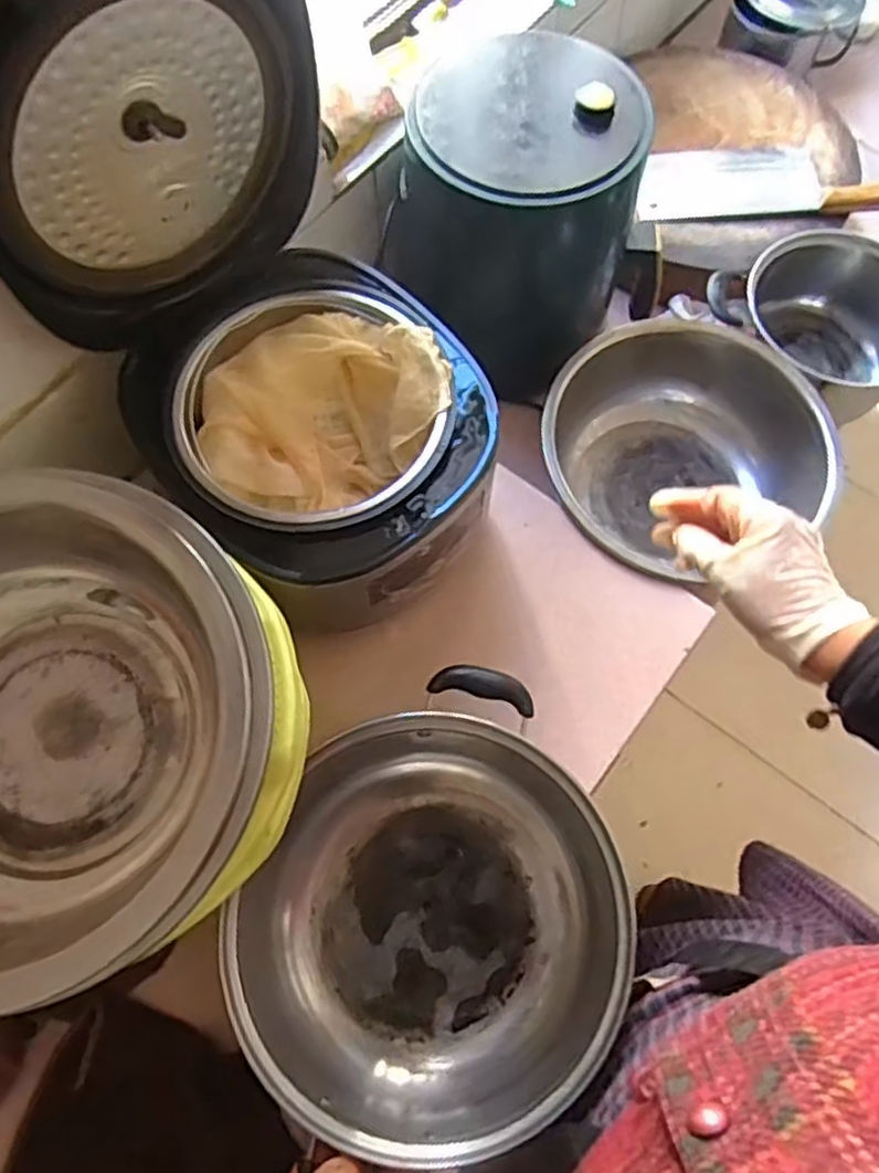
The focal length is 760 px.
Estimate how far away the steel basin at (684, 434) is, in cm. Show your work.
Edge pixels: (541, 450), (840, 450)
Physical span ~ 30.6 cm
Apparent span = 840 - 541 = 299 px
Distance = focal length * physical span / apparent span = 760 * 30.6 / 299 = 77.8 cm
